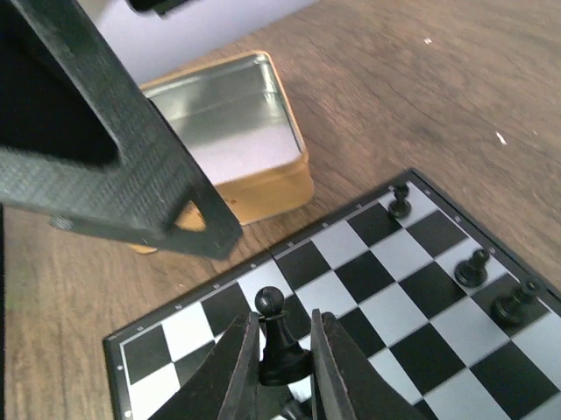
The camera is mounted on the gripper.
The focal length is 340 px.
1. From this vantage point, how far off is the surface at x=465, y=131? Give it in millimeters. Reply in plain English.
Looking through the camera, the surface at x=465, y=131 is about 322 mm away.
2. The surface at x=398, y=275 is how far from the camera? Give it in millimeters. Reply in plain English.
The z-distance from the camera to the surface at x=398, y=275 is 236 mm.
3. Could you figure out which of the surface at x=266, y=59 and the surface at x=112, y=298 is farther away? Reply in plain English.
Comparing how far the surface at x=266, y=59 and the surface at x=112, y=298 are from the camera, the farther is the surface at x=266, y=59.
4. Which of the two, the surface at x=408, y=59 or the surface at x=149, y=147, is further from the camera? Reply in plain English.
Of the surface at x=408, y=59 and the surface at x=149, y=147, the one sitting further away is the surface at x=408, y=59.
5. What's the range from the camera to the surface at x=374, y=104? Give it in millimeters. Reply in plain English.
Looking through the camera, the surface at x=374, y=104 is about 371 mm away.
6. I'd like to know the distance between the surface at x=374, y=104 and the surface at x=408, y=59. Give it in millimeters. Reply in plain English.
The distance from the surface at x=374, y=104 to the surface at x=408, y=59 is 91 mm.
